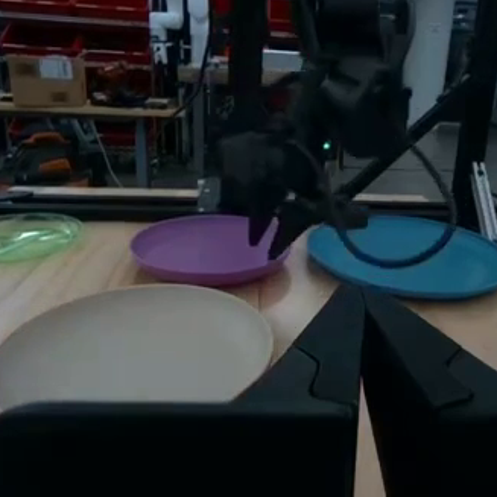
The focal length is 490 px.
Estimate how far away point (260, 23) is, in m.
0.635
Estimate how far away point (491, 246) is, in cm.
68.5
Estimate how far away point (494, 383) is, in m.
0.064
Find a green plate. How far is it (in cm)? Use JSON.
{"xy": [0, 239], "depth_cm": 63.2}
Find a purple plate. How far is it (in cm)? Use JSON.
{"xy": [192, 251], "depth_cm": 64.3}
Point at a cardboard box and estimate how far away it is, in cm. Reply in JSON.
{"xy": [47, 78], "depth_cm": 294.1}
